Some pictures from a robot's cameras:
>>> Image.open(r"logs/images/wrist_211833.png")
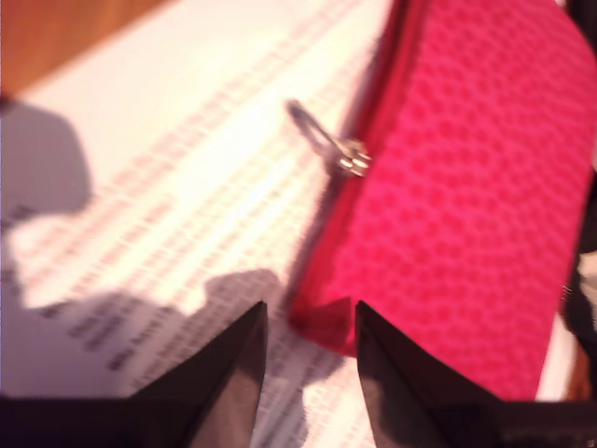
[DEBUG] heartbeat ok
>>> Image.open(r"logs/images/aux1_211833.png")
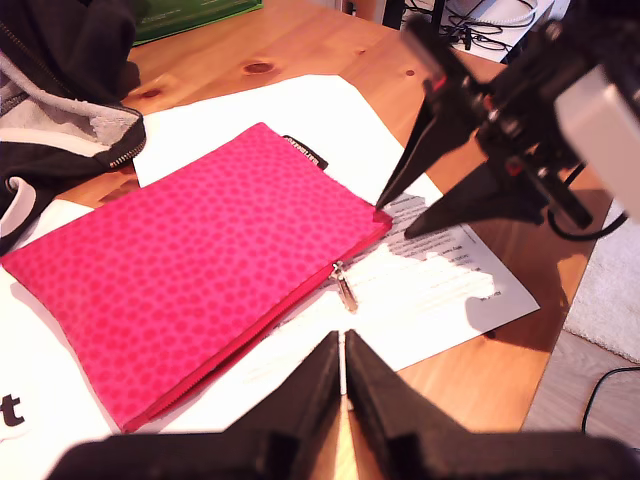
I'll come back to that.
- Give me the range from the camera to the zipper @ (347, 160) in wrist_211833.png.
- The depth is 0.145 m.
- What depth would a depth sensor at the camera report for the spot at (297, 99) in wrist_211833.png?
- It's 0.148 m away.
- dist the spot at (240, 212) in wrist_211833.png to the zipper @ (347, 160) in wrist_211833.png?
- roughly 0.041 m
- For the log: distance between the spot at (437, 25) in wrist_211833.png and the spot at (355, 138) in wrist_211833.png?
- roughly 0.051 m
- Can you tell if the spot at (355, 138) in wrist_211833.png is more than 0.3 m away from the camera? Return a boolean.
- false
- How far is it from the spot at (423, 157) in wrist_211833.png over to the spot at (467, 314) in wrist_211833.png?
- Estimated: 0.063 m.
